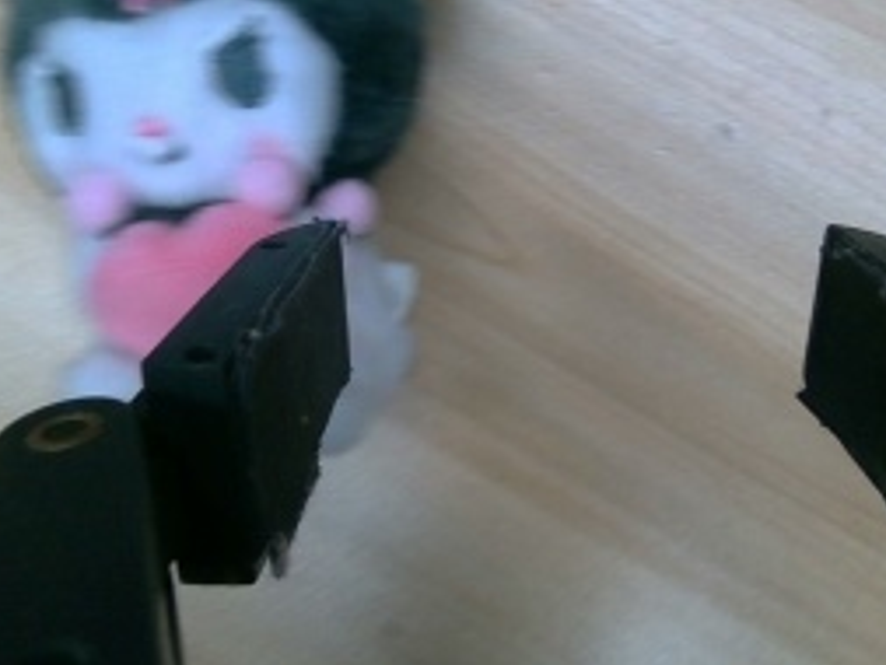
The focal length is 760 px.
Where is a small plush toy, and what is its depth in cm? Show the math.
Position in the image: (211, 47)
Opposite edges: (22, 134), (400, 134)
Span in the image = 400 - 22 = 378 px
Real span ≈ 6.1 cm
Depth = focal length × real span / span in the image = 760 × 6.1 / 378 = 12.3 cm
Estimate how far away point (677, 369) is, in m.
0.165
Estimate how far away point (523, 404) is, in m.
0.163
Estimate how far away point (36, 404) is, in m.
0.161
